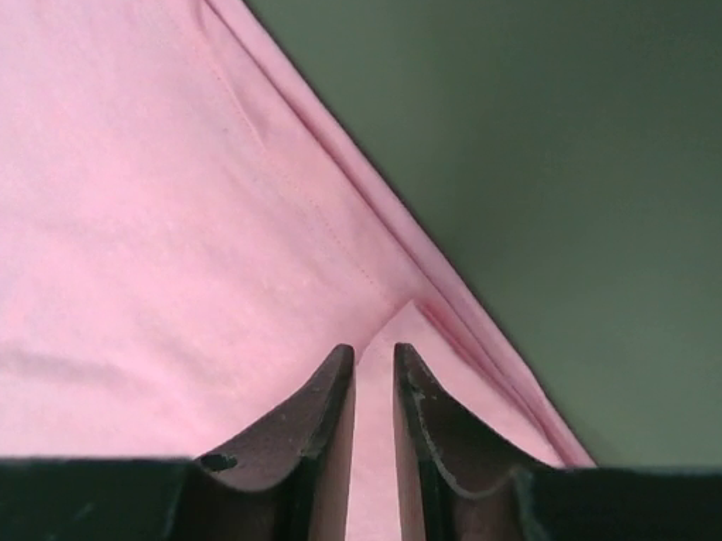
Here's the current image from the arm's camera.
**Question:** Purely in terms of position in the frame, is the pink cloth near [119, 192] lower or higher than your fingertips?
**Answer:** higher

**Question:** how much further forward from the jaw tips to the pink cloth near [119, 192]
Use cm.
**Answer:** 8.0

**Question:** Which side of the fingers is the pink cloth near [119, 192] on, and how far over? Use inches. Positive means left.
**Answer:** 3.8

